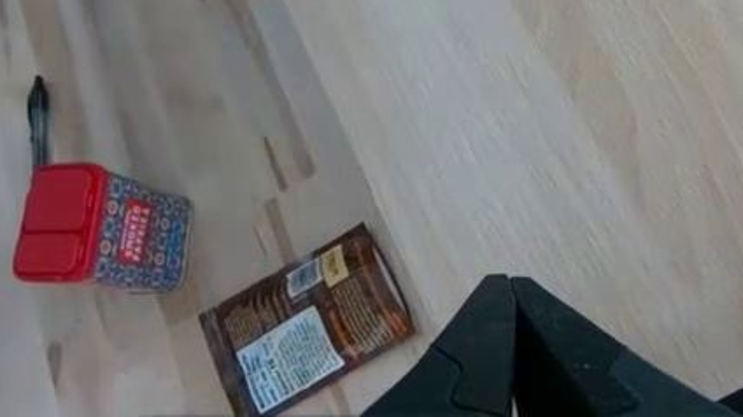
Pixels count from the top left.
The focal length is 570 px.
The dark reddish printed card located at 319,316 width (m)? About 0.074 metres.
